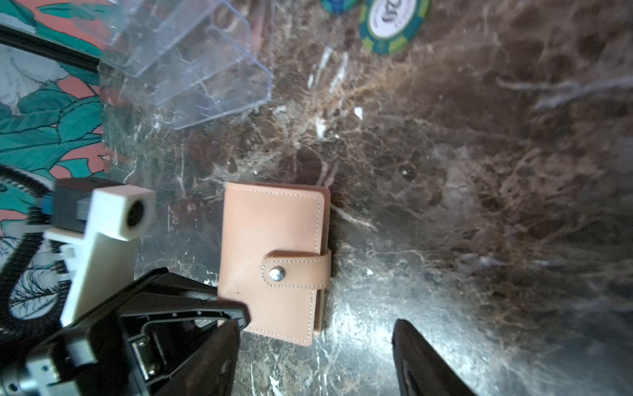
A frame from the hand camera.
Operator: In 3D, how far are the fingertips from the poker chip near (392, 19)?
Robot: About 0.160 m.
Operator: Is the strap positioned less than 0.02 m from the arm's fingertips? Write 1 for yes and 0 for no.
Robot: 0
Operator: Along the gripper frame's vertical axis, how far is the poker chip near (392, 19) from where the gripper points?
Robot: Up by 0.119 m.
